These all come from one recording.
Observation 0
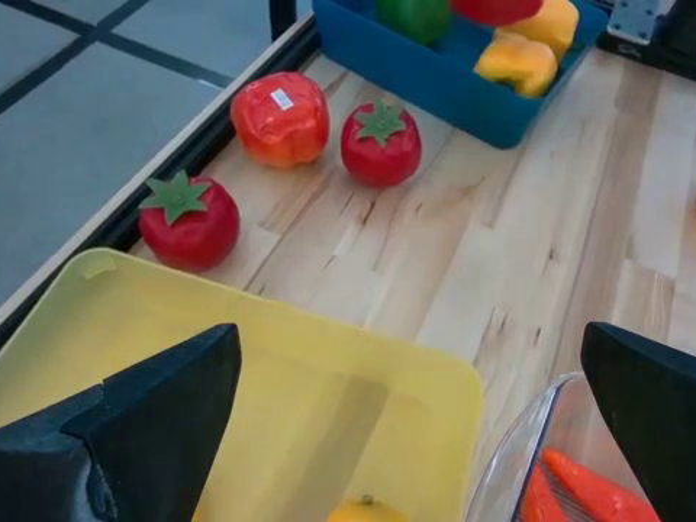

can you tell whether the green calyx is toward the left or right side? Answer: left
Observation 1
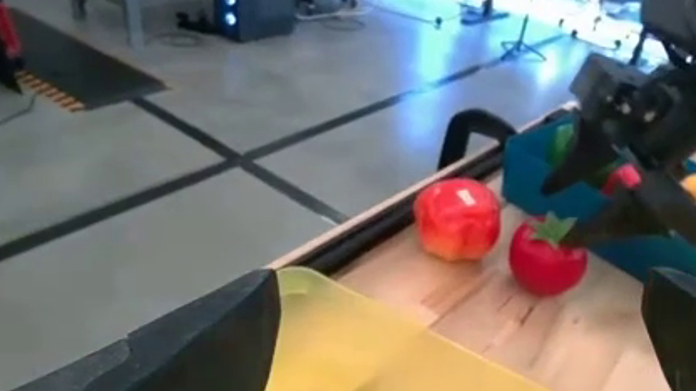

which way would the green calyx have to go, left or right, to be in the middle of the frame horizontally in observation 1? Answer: left
